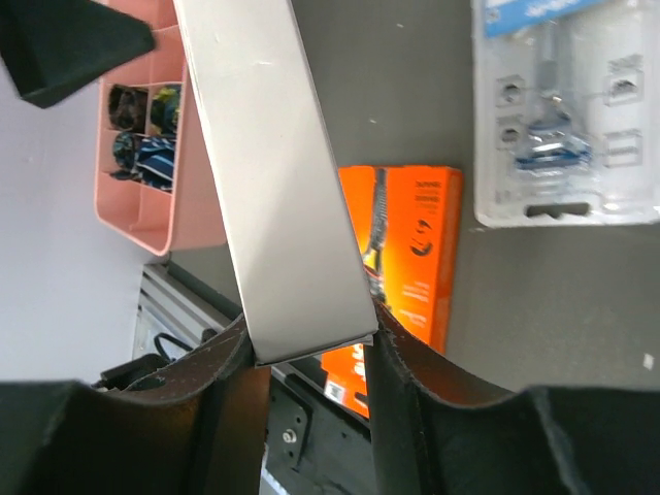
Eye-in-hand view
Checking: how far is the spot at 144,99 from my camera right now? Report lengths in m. 0.493 meters
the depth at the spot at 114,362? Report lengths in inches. 26.3 inches
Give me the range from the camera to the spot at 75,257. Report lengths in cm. 58.1 centimeters
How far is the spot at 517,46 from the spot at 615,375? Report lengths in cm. 20.9 centimeters
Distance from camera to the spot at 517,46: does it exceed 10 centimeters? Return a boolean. true
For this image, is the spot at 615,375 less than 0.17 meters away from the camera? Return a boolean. false
